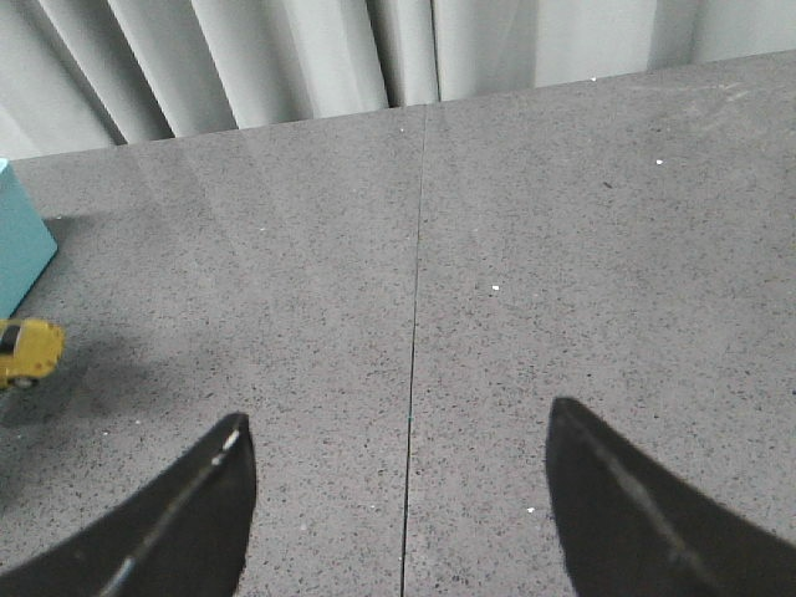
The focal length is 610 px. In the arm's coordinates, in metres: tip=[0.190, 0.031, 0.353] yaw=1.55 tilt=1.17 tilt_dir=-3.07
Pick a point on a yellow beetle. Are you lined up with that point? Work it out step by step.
Yellow beetle: pixel (31, 342)
Where the gripper would land if lowered vertically: below the image
Gap right in the image: about -0.293 m
Gap up in the image: about 0.213 m
Image right, in the arm's axes = (cos(yaw), sin(yaw)) = (cos(1.55), sin(1.55)) = (0.021, 1.000)
Image up, in the arm's axes = (-sin(yaw), cos(yaw)) = (-1.000, 0.021)
Move = gap right * image right + gap up * image up = -0.293 * (0.021, 1.000) + 0.213 * (-1.000, 0.021) = (-0.219, -0.289) m
Target = tip + move = (0.190, 0.031) + (-0.219, -0.289) = (-0.029, -0.258) m
Length of the move = sqrt((-0.219)^2 + (-0.289)^2) = 0.363 m
Lined up (within 0.02 m)? 0.363 >= 0.02, so no
